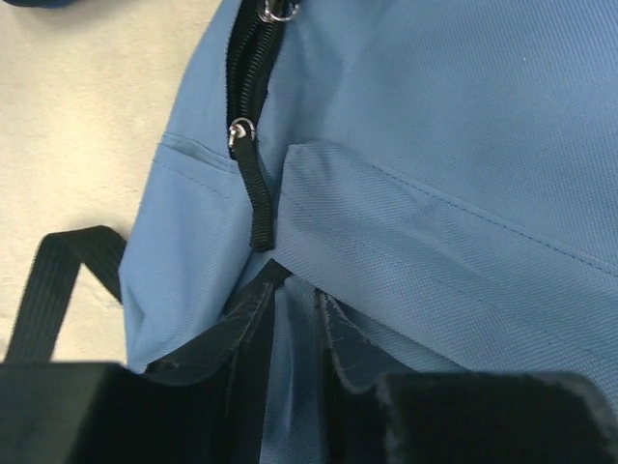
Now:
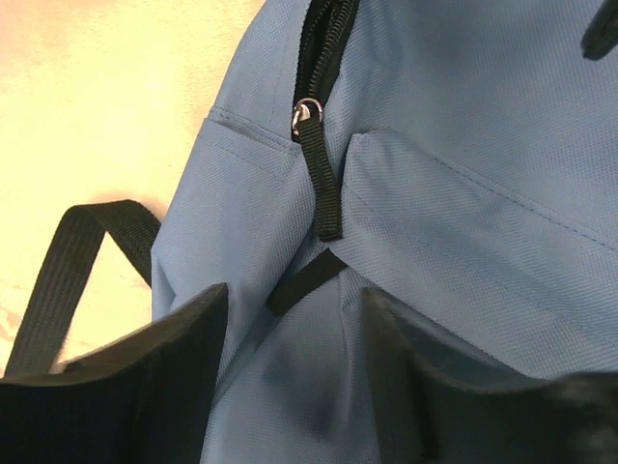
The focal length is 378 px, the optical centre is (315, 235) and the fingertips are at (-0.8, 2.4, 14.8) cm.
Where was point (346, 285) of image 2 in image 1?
[291, 291]
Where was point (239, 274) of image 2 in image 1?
[197, 289]
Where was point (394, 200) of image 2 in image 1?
[332, 205]
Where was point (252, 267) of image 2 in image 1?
[208, 282]
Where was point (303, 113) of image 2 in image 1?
[239, 132]
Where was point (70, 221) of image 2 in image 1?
[48, 249]
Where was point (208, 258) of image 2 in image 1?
[169, 276]
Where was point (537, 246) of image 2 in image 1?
[472, 243]
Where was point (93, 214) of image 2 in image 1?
[67, 240]
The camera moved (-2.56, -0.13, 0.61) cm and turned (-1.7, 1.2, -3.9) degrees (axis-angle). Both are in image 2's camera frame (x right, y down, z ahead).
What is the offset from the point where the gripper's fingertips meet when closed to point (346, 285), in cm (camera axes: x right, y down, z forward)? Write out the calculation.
Same point in image 1: (291, 291)
Lens distortion: small
Without the rotation = (291, 291) rotated by (1.7, -1.2, 3.9) degrees = (280, 278)
Shift in x = 280 - 346 = -66 px
Pixels from centre = 280 - 315 = -35 px
Depth = (focal length * move right - pixels from centre * move ahead) / shift = (378 * (-2.56) - (-35) * 0.61) / (-66) = (-967.68 - (-21.35)) / (-66) = -946.33 / (-66) = 14.3 cm
Right of the camera = (x - centre x) * depth / focal length = (346 - 315) * 14.3 / 378 = 1.2 cm
Down from the camera = (y - centre y) * depth / focal length = (285 - 235) * 14.3 / 378 = 1.9 cm
From the fingertips = (right, down, depth) - fingertips = (1.2, 1.9, 14.3) - (-0.8, 2.4, 14.8) = (2.0, -0.5, -0.5) cm
Between the fingers? yes
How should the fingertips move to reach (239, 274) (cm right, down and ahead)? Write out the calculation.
Same point in image 1: (197, 289)
Lens distortion: small
Without the rotation = (197, 289) rotated by (1.7, -1.2, 3.9) degrees = (186, 270)
Shift in x = 186 - 239 = -53 px
Pixels from centre = 186 - 315 = -129 px
Depth = (focal length * move right - pixels from centre * move ahead) / shift = (378 * (-2.56) - (-129) * 0.61) / (-53) = (-967.68 - (-78.69)) / (-53) = -888.99 / (-53) = 16.8 cm
Right of the camera = (x - centre x) * depth / focal length = (239 - 315) * 16.8 / 378 = -3.4 cm
Down from the camera = (y - centre y) * depth / focal length = (274 - 235) * 16.8 / 378 = 1.7 cm
From the fingertips = (right, down, depth) - fingertips = (-3.4, 1.7, 16.8) - (-0.8, 2.4, 14.8) = (-2.6, -0.7, 2.0) cm
Between the fingers? no
